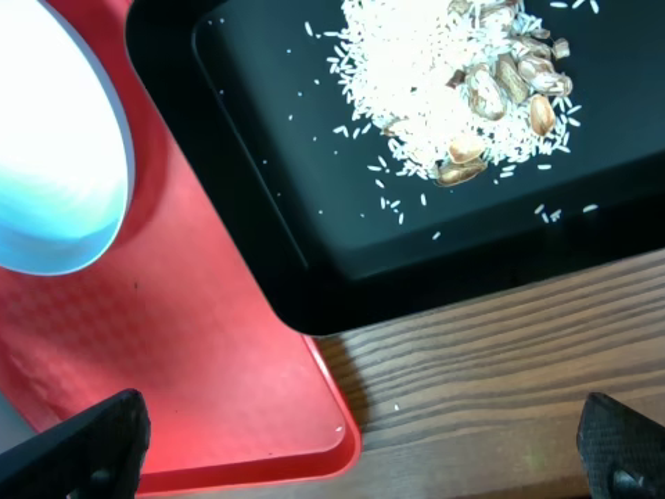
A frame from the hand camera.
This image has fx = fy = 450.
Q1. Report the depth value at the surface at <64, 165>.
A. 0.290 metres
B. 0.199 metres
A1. A

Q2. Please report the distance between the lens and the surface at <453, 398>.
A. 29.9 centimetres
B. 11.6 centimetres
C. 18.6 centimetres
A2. A

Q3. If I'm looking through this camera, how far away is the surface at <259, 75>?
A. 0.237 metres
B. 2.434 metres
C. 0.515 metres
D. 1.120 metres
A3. A

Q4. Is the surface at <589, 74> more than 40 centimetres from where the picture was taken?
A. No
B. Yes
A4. A

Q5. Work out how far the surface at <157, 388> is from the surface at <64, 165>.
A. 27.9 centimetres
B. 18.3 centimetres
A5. B

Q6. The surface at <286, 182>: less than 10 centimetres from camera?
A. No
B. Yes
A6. A

